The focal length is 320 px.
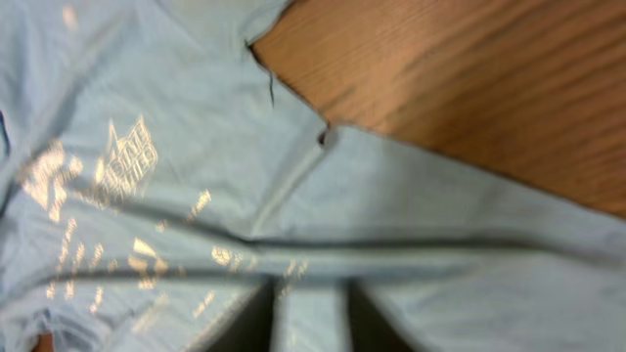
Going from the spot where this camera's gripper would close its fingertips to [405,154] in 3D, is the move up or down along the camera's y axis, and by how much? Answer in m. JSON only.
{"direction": "up", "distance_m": 0.048}

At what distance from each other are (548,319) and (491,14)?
190 mm

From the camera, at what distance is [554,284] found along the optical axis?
0.19 metres

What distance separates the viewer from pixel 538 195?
0.18 metres

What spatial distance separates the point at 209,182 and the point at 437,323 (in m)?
0.20

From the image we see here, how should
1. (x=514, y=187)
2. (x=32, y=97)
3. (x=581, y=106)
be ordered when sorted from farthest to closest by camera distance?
(x=32, y=97)
(x=514, y=187)
(x=581, y=106)

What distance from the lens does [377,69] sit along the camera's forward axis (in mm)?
195

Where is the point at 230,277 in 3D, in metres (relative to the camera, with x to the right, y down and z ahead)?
(-0.070, 0.090, 0.279)

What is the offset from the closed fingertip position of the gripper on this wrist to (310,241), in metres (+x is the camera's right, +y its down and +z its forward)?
(0.000, 0.016, 0.148)

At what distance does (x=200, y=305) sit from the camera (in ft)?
0.99

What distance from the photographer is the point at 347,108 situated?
0.21 m

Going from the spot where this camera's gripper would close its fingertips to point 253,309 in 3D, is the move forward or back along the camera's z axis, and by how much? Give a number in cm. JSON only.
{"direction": "back", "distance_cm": 2.6}

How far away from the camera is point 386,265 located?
0.23 m

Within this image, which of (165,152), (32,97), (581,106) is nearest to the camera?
(581,106)

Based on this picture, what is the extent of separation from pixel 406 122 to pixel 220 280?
0.683 ft

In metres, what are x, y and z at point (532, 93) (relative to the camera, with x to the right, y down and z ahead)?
(0.122, -0.045, 0.172)

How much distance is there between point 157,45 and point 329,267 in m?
0.21

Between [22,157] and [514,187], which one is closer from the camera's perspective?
[514,187]

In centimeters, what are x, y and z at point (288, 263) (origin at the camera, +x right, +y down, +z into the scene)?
(-1.8, 7.1, 25.5)

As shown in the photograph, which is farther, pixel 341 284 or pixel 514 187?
pixel 341 284

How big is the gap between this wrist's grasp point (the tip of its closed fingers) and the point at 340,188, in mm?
133

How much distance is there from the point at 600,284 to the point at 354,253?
0.15 meters

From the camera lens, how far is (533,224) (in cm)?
18.9

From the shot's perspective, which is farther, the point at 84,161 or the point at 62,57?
the point at 84,161

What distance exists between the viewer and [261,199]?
0.812 feet

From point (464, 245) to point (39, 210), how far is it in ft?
1.38

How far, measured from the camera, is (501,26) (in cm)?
16.9
